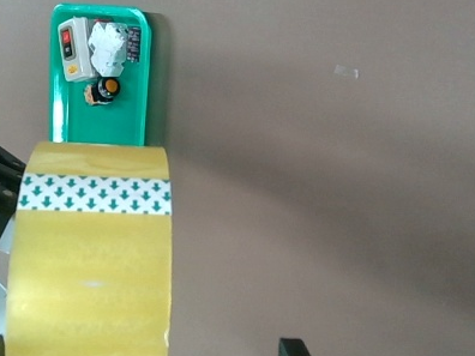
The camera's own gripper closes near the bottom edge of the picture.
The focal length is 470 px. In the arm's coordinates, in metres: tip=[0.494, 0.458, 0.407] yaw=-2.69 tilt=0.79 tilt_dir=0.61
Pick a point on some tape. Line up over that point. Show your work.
Tape: at (91, 299)
Spot straight below the gripper: (146, 348)
Gap right in the image ≈ -0.008 m
Gap up in the image ≈ 0.023 m
Image right, in the arm's axes = (cos(yaw), sin(yaw)) = (cos(-2.69), sin(-2.69)) = (-0.900, -0.436)
Image up, in the arm's axes = (-sin(yaw), cos(yaw)) = (0.436, -0.900)
Move = gap right · image right + gap up · image up = -0.008 · (-0.900, -0.436) + 0.023 · (0.436, -0.900) = (0.017, -0.017) m
Goal = tip + move = (0.494, 0.458) + (0.017, -0.017) = (0.511, 0.441) m
Distance to move = √(0.017² + (-0.017)²) = 0.024 m
Lined up before the move (within 0.02 m)? 0.024 ≥ 0.02, so no
